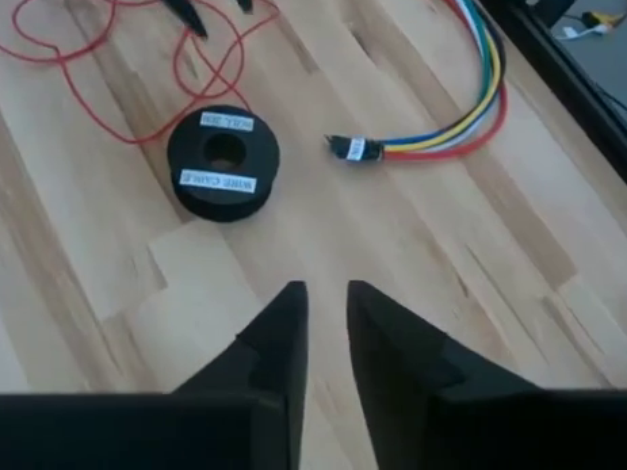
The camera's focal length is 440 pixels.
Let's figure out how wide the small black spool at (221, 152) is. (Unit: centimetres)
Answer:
~6.5 cm.
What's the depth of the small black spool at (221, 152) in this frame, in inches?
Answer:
~11.1 in.
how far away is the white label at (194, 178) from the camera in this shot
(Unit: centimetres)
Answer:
~26.1 cm.
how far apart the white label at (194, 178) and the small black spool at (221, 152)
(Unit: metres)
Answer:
~0.030 m.
